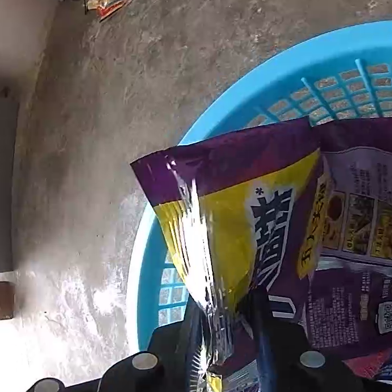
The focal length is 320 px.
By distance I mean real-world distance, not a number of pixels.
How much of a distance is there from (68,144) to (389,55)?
2.261ft

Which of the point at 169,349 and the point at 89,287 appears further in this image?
the point at 89,287

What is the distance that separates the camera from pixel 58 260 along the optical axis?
0.673m

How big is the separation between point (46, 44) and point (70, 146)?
19.45 inches

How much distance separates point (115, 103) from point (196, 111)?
207mm

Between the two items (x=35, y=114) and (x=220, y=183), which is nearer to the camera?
(x=220, y=183)

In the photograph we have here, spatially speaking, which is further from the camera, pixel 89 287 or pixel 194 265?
pixel 89 287

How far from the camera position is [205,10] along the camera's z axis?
45.7 centimetres

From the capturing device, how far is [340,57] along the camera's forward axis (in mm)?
103

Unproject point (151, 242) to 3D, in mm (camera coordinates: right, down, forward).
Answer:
(-22, 23, 160)

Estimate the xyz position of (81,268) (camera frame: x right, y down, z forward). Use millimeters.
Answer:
(-230, 139, 606)

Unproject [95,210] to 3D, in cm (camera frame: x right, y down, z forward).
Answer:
(-18.8, 2.5, 58.3)

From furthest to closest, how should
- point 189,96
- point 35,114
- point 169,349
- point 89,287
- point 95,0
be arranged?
1. point 35,114
2. point 95,0
3. point 89,287
4. point 189,96
5. point 169,349

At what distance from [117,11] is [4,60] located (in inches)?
18.64

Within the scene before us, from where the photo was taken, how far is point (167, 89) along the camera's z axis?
48.7 cm

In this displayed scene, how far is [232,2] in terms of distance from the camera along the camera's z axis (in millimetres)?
423

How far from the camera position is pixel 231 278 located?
0.096m

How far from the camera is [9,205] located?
91.0 cm

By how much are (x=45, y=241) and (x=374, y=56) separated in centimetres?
77.4

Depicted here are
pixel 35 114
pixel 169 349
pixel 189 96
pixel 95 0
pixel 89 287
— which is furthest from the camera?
pixel 35 114

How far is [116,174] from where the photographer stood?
54.9cm

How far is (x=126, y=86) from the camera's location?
55.7cm

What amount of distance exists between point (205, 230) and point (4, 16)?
3.562 feet
